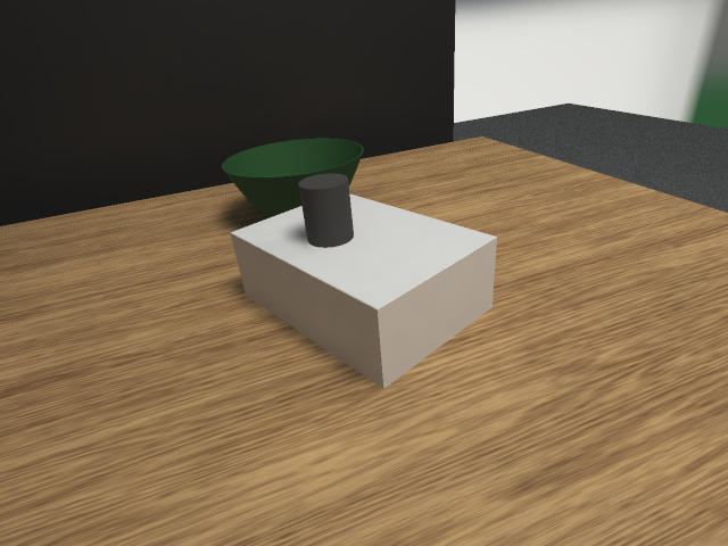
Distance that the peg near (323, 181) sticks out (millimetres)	42
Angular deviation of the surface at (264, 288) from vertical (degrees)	0
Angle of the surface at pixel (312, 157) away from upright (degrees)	27
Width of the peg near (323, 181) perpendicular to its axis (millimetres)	34
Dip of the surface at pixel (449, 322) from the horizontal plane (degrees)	90
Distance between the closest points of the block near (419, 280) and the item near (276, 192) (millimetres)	39
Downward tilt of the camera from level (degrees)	29
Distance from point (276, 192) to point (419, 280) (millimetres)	237
